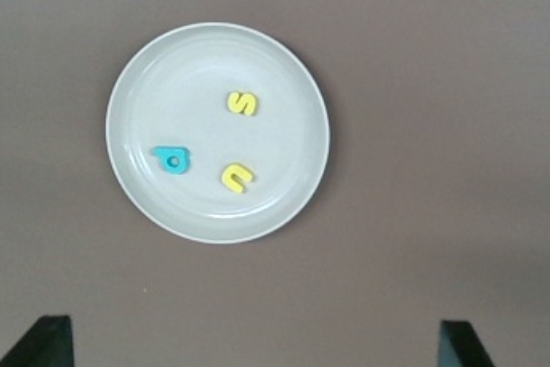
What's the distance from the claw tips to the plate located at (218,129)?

Around 40.6 cm to the plate located at (218,129).

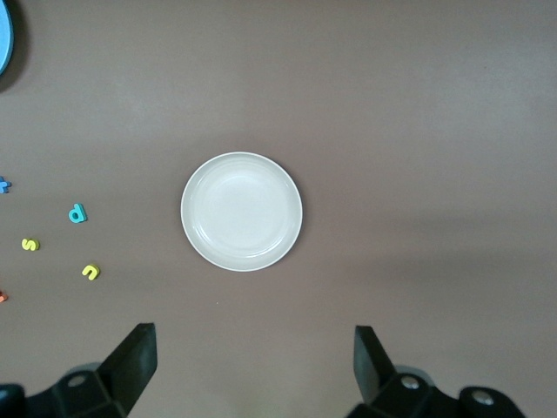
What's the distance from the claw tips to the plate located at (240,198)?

Around 40.9 cm to the plate located at (240,198).

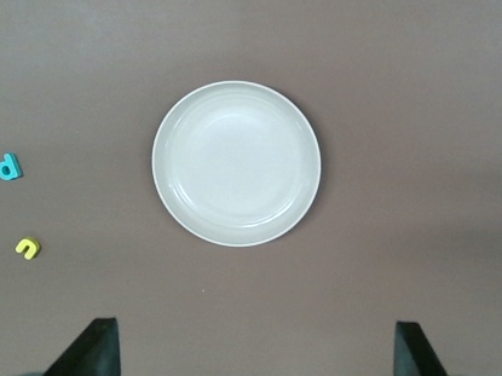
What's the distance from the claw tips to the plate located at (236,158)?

Around 41.0 cm to the plate located at (236,158).

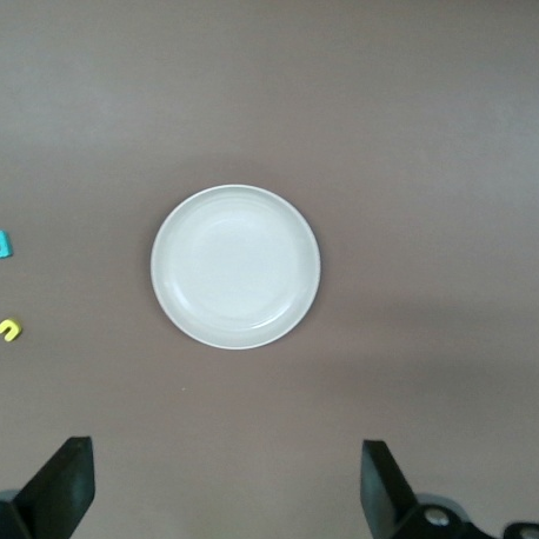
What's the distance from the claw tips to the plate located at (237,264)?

Around 40.2 cm to the plate located at (237,264).

